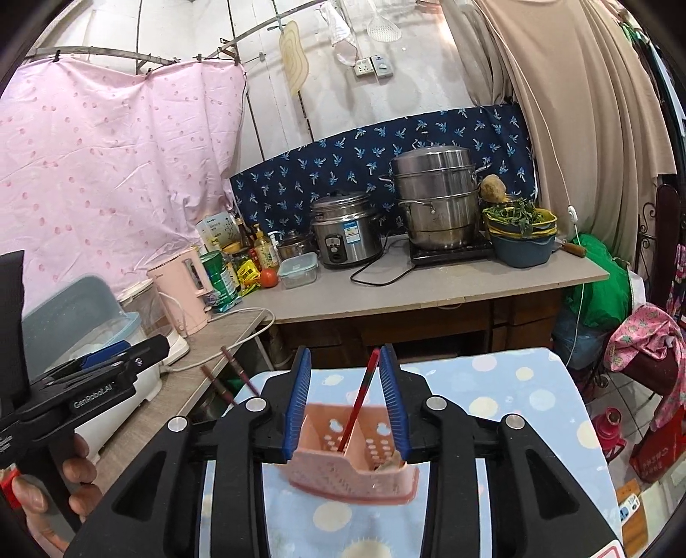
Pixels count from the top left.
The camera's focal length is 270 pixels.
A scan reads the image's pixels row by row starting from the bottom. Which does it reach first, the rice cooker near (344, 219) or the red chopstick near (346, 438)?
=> the red chopstick
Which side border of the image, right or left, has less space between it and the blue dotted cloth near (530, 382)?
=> right
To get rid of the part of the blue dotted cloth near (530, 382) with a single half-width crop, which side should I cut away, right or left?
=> right
